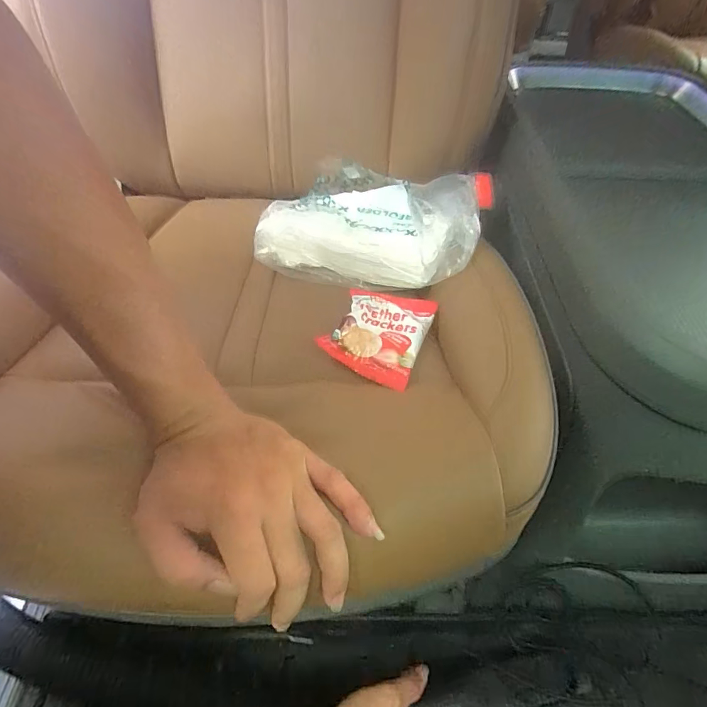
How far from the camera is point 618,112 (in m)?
0.668

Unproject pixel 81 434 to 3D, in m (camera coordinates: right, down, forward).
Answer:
(-0.183, 0.055, 0.299)

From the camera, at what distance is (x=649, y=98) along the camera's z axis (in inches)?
25.89

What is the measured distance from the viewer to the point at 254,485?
9.57 inches

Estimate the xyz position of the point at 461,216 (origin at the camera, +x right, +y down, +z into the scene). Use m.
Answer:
(0.100, -0.124, 0.401)

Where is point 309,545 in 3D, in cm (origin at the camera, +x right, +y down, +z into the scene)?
(-2.5, 11.5, 25.6)

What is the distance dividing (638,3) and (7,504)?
1.583m

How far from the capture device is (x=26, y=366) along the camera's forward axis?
0.340m

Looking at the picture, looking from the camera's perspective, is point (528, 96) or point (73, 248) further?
point (528, 96)

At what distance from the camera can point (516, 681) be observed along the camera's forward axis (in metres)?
0.436

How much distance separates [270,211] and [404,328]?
214 mm

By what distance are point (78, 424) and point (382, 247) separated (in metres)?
0.291

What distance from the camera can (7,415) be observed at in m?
0.304

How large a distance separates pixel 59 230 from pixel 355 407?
0.205m

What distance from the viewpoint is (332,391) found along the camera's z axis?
0.332 meters

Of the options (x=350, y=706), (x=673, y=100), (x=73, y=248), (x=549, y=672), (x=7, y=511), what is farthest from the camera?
(x=673, y=100)

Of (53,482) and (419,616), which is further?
(419,616)

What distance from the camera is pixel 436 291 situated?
393 mm

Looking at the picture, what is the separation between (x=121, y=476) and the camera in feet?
0.913

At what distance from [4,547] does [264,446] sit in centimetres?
17.8

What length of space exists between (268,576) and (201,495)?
0.058m

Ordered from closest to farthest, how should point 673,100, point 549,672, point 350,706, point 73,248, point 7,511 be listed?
point 73,248
point 7,511
point 350,706
point 549,672
point 673,100

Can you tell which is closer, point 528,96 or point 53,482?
point 53,482
